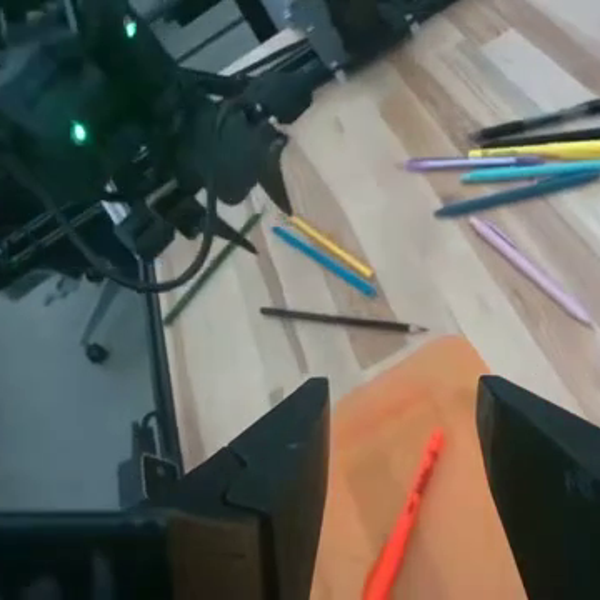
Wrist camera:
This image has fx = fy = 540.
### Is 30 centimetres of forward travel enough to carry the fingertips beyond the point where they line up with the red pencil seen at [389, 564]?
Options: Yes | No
Yes

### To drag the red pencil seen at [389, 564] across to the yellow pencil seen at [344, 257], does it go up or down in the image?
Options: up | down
up

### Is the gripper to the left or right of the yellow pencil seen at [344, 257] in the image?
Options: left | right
right

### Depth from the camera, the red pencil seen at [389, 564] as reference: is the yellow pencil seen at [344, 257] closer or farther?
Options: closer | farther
farther

